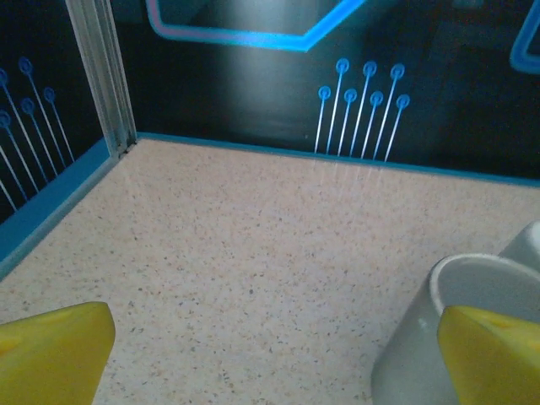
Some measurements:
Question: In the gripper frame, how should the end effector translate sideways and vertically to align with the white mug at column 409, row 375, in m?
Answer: You'd move 0.076 m to the right and 0.097 m down.

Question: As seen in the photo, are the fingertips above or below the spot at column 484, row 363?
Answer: The fingertips appear above the spot at column 484, row 363 in the photo.

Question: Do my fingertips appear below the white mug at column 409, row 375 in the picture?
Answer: No.

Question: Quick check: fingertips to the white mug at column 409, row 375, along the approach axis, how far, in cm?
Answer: Roughly 5.3 cm.

